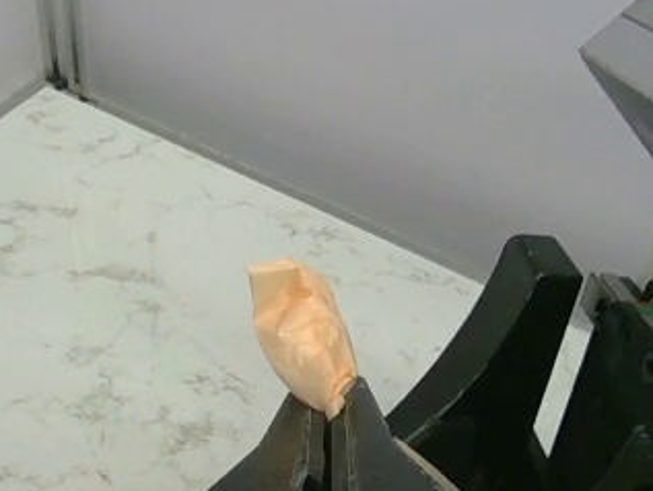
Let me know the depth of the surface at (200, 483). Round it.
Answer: About 53 cm from the camera.
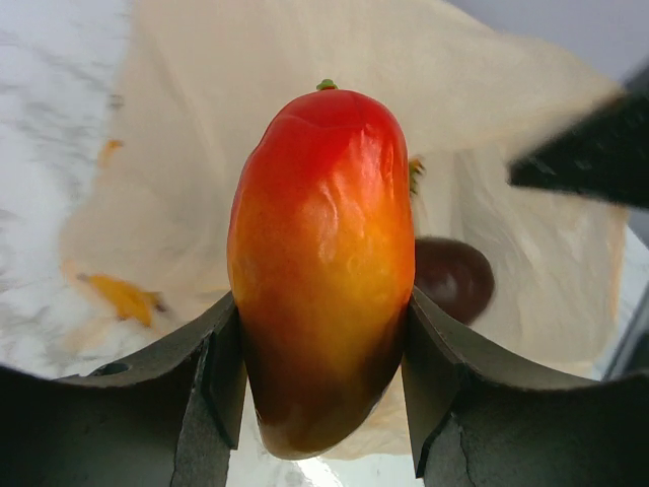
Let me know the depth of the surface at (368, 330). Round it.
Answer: About 11 cm from the camera.
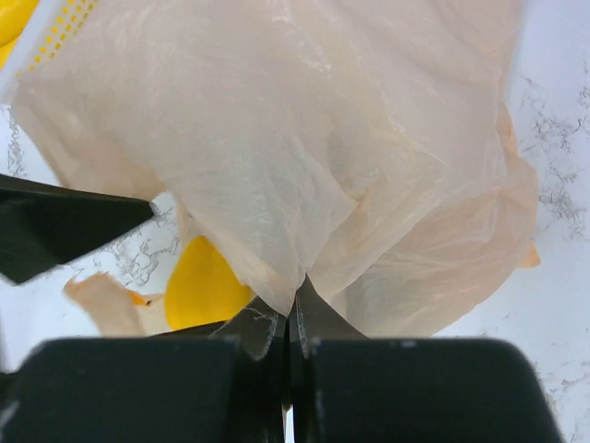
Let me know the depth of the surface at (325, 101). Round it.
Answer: About 25 cm from the camera.
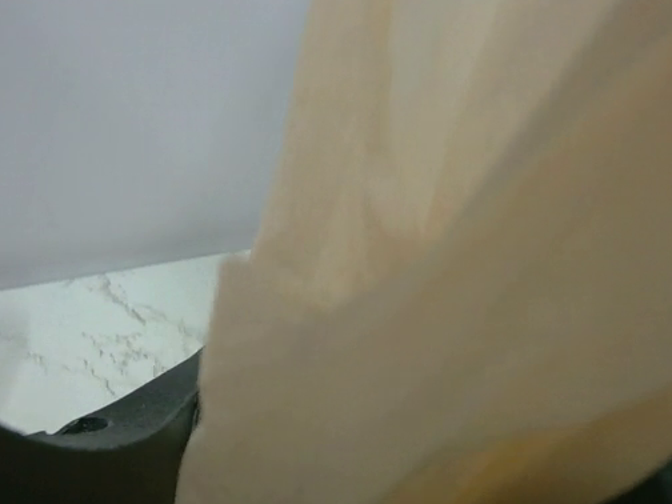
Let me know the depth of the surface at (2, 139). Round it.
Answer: About 48 cm from the camera.
